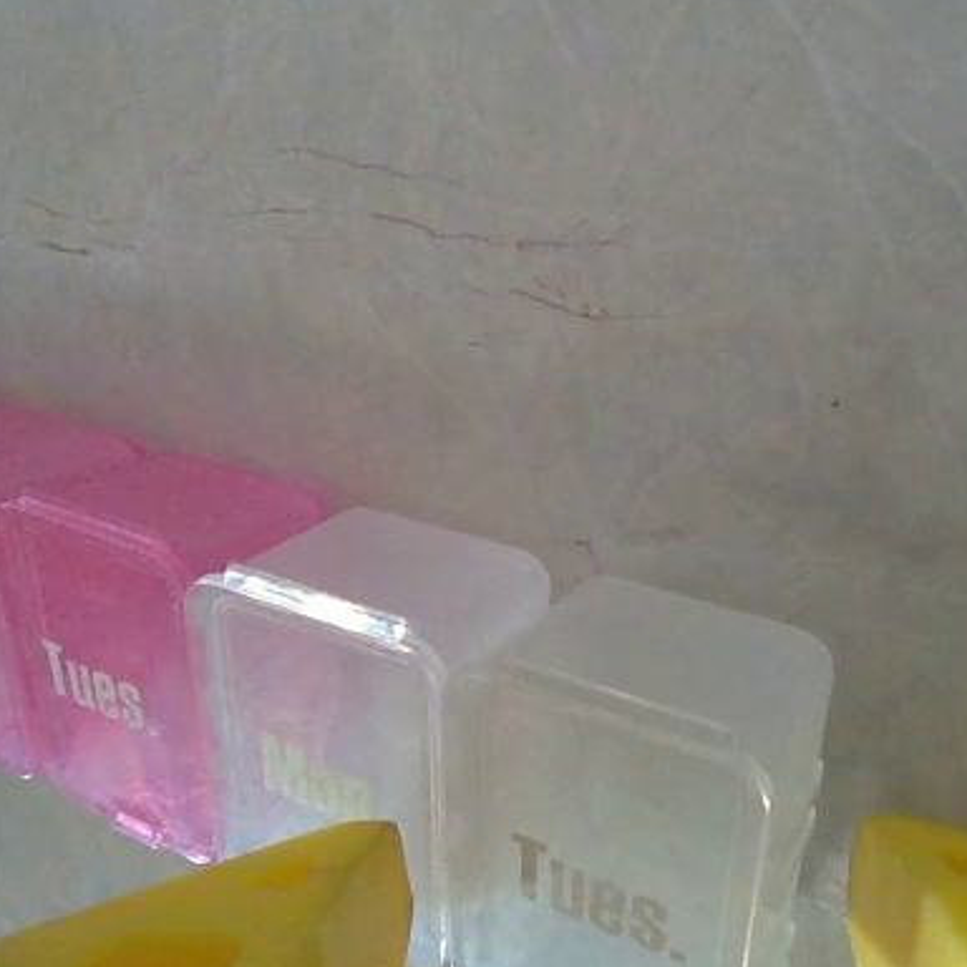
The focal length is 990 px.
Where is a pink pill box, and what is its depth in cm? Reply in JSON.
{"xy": [112, 545], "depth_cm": 9.9}
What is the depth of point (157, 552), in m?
0.098
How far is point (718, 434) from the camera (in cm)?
9.5
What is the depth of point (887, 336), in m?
0.087
